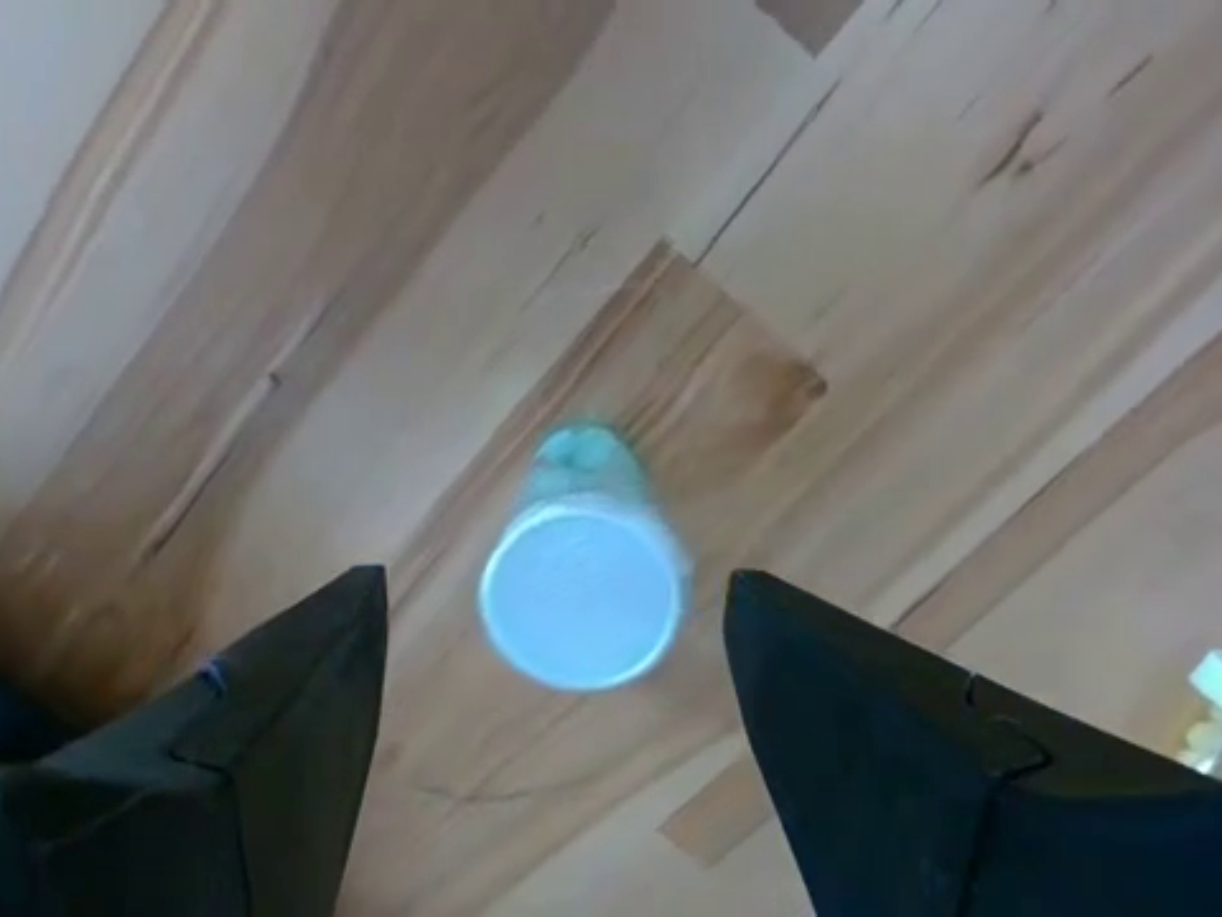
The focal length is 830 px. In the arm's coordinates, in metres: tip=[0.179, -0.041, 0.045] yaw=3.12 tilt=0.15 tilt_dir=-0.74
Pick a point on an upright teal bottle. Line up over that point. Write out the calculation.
Upright teal bottle: at (584, 592)
Spot straight below the gripper: (573, 604)
Offset right in the picture ≈ 0.001 m
Offset up in the picture ≈ 0.001 m
Picture right, in the arm's axes = (cos(yaw), sin(yaw)) = (cos(3.12), sin(3.12)) = (-1.000, 0.022)
Picture up, in the arm's axes = (-sin(yaw), cos(yaw)) = (-0.022, -1.000)
Move = offset right × picture right + offset up × picture up = 0.001 × (-1.000, 0.022) + 0.001 × (-0.022, -1.000) = (-0.001, -0.001) m
Goal = tip + move = (0.179, -0.041) + (-0.001, -0.001) = (0.178, -0.042) m
Length of the move = √((-0.001)² + (-0.001)²) = 0.001 m
Lined up to begin with (within 0.02 m)? 0.001 < 0.02, so yes
